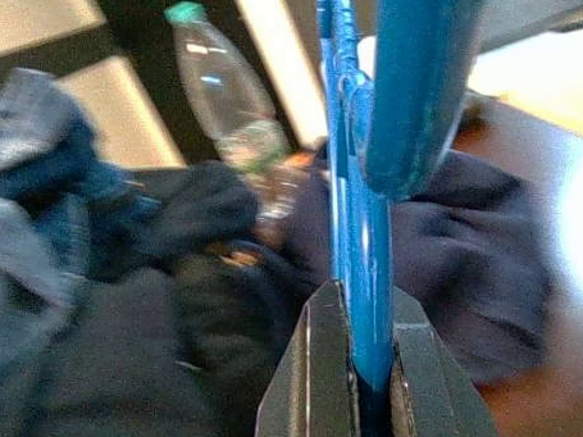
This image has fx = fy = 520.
(1) Estimate the real-world distance between the surface at (8, 231) and the surface at (308, 263). Answer in inches.
Solution: It comes to 6.8 inches.
(2) Estimate the real-world distance between the surface at (249, 363) and the surface at (269, 400). Answer in inches.
Solution: It comes to 7.4 inches.
(3) Estimate the real-world distance between the surface at (333, 413) and the surface at (483, 112). Answer in inches.
Solution: It comes to 23.0 inches.
